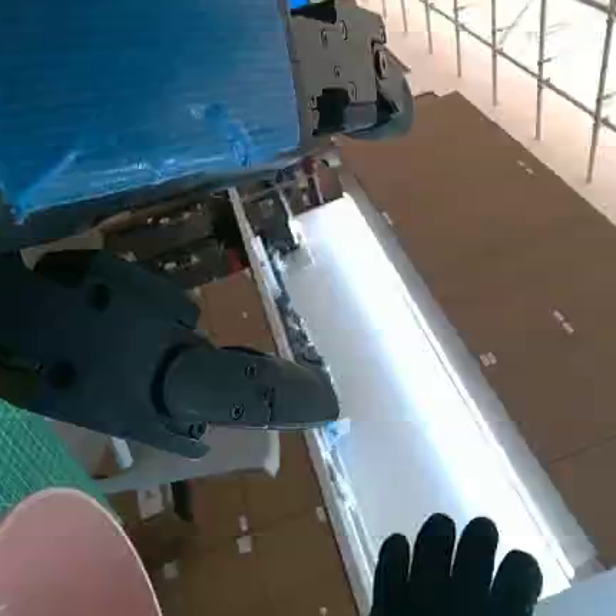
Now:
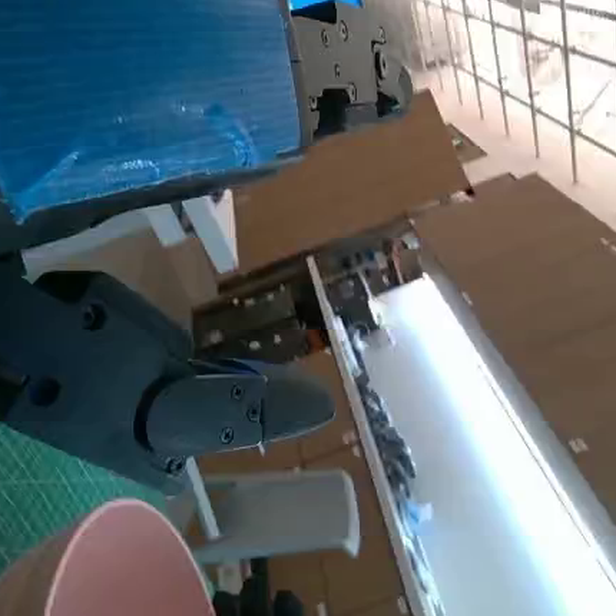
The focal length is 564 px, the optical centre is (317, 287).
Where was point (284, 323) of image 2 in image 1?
[201, 242]
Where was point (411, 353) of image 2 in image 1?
[331, 273]
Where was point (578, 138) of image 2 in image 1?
[499, 57]
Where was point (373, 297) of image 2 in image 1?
[293, 216]
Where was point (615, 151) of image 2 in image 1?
[534, 72]
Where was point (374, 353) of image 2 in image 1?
[294, 273]
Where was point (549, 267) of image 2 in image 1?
[467, 187]
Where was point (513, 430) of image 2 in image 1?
[428, 346]
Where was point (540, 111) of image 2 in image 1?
[464, 27]
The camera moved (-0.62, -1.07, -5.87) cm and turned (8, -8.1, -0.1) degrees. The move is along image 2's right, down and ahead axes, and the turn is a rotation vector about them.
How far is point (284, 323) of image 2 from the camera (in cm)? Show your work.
Match in image 1: (201, 242)
Lens distortion: small
Without the rotation = (201, 242) rotated by (-8, 8.1, 0.1) degrees = (283, 321)
Shift in y = 321 - 323 = -2 px, too small to triangulate
Depth by eye ≈ 330.5 cm
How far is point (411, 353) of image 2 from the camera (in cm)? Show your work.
Match in image 1: (331, 273)
Lens distortion: small
Without the rotation = (331, 273) rotated by (-8, 8.1, 0.1) degrees = (412, 353)
Shift in x = 412 - 411 = 1 px, too small to triangulate
Depth by eye ≈ 318.3 cm
